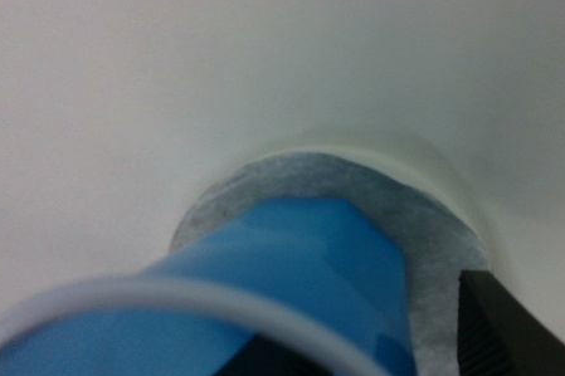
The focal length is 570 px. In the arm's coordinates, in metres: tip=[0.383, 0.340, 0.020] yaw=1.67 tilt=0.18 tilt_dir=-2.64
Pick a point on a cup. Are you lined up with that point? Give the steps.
Cup: at (312, 270)
Spot straight below the gripper: (403, 312)
Gap right in the image ≈ -0.019 m
Gap up in the image ≈ 0.012 m
Image right, in the arm's axes = (cos(yaw), sin(yaw)) = (cos(1.67), sin(1.67)) = (-0.099, 0.995)
Image up, in the arm's axes = (-sin(yaw), cos(yaw)) = (-0.995, -0.099)
Move = gap right × image right + gap up × image up = -0.019 × (-0.099, 0.995) + 0.012 × (-0.995, -0.099) = (-0.010, -0.020) m
Goal = tip + move = (0.383, 0.340) + (-0.010, -0.020) = (0.373, 0.320) m
Distance to move = √((-0.010)² + (-0.020)²) = 0.022 m
Lined up (within 0.02 m)? 0.022 ≥ 0.02, so no
